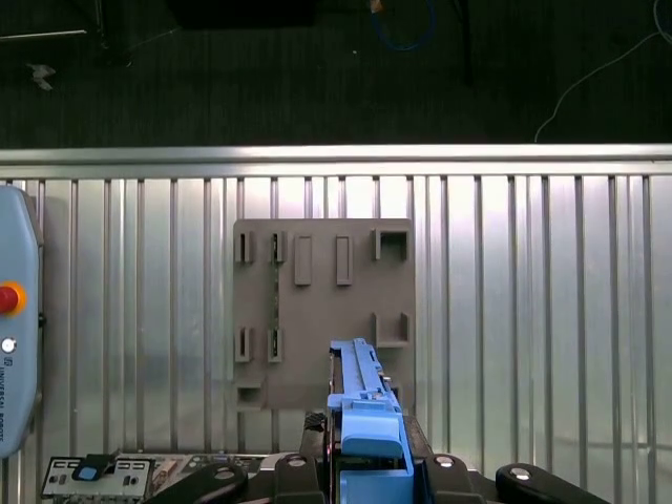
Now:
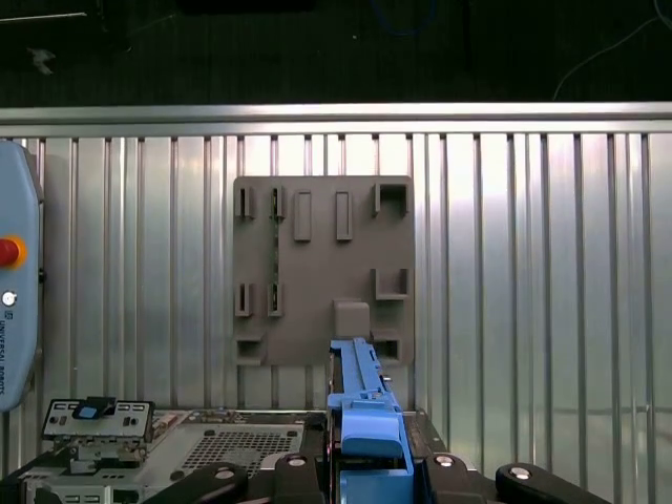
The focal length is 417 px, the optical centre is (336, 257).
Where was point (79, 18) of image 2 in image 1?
[79, 35]
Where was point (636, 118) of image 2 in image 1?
[637, 159]
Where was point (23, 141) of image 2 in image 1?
[22, 183]
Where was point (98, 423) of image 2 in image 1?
[97, 483]
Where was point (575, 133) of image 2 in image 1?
[576, 175]
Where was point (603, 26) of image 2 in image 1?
[603, 42]
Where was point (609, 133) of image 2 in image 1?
[610, 175]
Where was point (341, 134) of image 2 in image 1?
[342, 176]
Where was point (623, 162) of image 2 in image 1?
[624, 204]
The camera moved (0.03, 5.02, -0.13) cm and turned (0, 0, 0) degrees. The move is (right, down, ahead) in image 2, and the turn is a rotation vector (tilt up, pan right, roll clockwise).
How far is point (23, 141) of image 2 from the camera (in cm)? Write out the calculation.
Match in image 1: (22, 183)
Lens distortion: small
Without the rotation = (22, 183) rotated by (0, 0, 0) degrees = (22, 183)
Shift in y = 183 - 141 = 42 px
Pixels from centre = 183 - 257 = -74 px
Depth = (focal length × move down - pixels from centre × move ahead) / shift = (417 × 5.02 - (-74) × (-0.13)) / 42 = (2093.34 - 9.62) / 42 = 2083.72 / 42 = 49.6 cm
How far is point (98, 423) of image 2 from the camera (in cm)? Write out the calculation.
Match in image 1: (97, 483)
Lens distortion: small
Without the rotation = (97, 483) rotated by (0, 0, 0) degrees = (97, 483)
Shift in y = 483 - 423 = 60 px
Pixels from centre = 483 - 257 = 226 px
Depth = (focal length × move down - pixels from centre × move ahead) / shift = (417 × 5.02 - 226 × (-0.13)) / 60 = (2093.34 - (-29.38)) / 60 = 2122.72 / 60 = 35.4 cm
